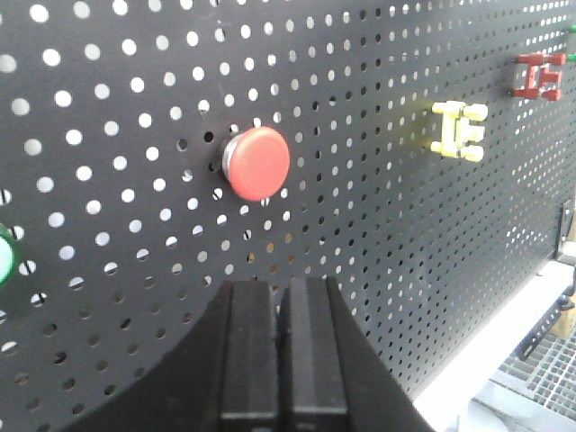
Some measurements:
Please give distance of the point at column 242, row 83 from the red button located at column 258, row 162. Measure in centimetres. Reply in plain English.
roughly 4.6 cm
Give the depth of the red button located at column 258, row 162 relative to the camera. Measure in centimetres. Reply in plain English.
Estimated at 22.7 cm.
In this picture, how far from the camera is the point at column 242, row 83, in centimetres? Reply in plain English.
Its depth is about 23.9 cm.
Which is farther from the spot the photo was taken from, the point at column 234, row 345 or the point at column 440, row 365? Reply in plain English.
The point at column 440, row 365 lies farther out.
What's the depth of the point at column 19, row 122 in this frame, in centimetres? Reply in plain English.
The depth is 17.4 cm.
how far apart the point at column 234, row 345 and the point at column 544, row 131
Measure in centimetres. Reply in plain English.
Close to 58.3 cm.
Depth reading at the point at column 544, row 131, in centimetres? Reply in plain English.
54.7 cm from the camera.
